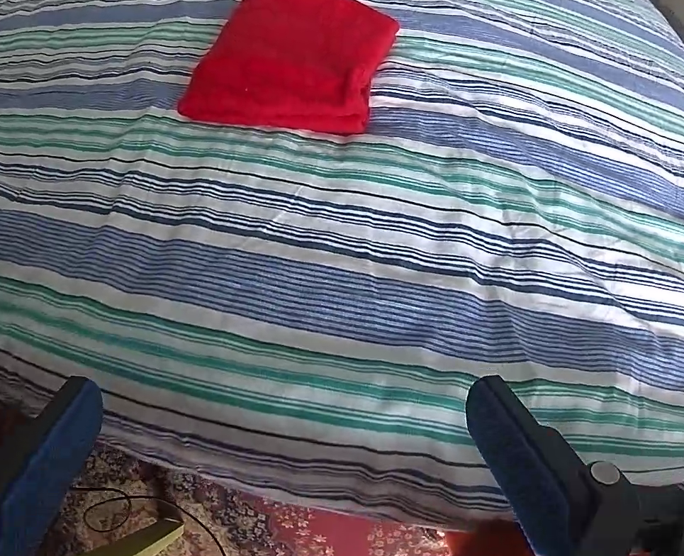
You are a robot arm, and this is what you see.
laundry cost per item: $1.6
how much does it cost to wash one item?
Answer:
it costs $1.6 per item.
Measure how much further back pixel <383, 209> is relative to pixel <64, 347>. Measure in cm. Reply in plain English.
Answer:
Just about 7.9 centimetres.
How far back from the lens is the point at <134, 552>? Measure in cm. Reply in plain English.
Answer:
About 36.9 centimetres from the camera.
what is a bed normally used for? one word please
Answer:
sleeping
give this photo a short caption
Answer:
folded cloth on a striped bed
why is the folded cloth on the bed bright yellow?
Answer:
the folded cloth is actually red, not yellow.
